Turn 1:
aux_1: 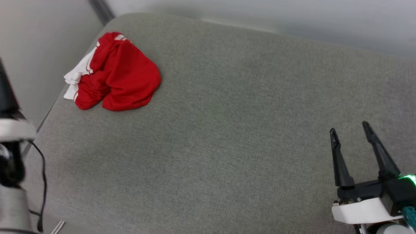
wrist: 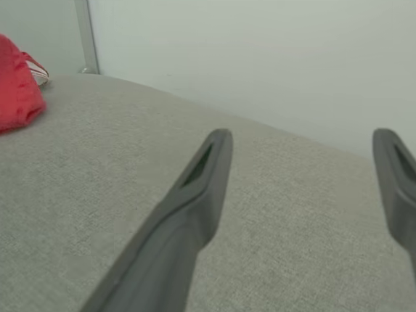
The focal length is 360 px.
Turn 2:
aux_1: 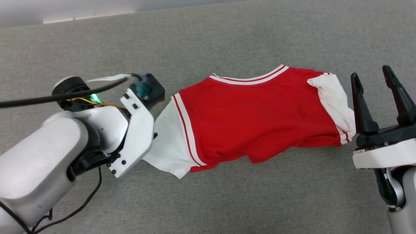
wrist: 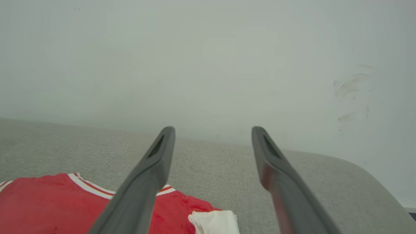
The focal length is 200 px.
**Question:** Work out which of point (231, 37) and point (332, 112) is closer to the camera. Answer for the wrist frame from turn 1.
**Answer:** Point (332, 112).

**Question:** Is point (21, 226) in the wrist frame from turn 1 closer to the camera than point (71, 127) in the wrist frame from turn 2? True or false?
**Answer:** True.

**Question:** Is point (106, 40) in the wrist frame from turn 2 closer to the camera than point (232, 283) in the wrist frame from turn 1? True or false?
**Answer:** False.

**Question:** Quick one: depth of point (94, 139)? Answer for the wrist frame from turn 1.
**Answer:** 0.43 meters.

